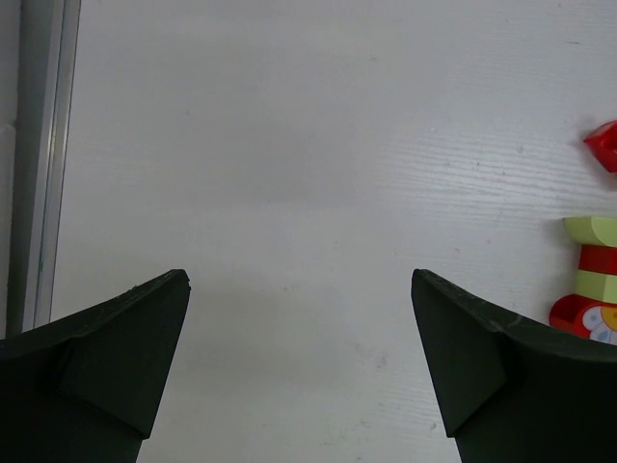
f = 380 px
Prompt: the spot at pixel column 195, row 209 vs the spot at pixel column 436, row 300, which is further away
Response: the spot at pixel column 195, row 209

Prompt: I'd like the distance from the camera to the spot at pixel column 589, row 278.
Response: ~27.0 centimetres

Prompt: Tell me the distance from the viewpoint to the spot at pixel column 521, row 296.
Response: ~28.9 centimetres

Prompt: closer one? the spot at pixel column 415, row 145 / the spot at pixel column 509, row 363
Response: the spot at pixel column 509, row 363

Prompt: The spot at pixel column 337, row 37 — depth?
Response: ~29.6 centimetres

